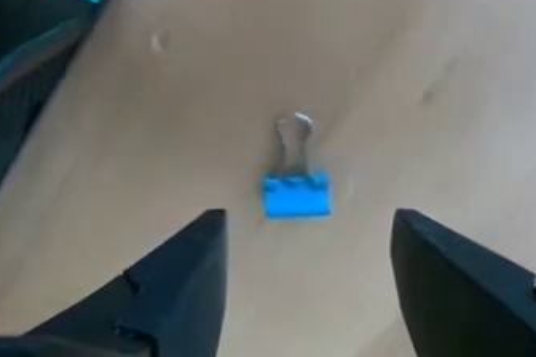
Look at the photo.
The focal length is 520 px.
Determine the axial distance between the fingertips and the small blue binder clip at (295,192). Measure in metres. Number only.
0.020
